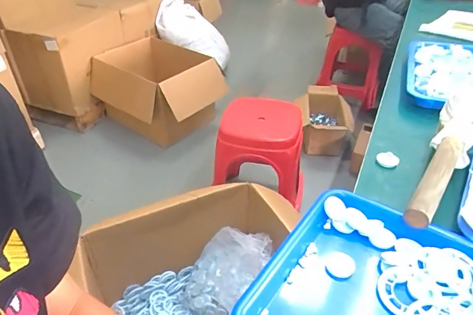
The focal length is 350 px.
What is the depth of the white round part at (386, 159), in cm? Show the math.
Opposite edges: (375, 160), (399, 160)
Physical span ≈ 3.8 cm
Span in pixels = 399 - 375 = 24 px
Distance = focal length * physical span / span in pixels = 350 * 3.8 / 24 = 55.4 cm
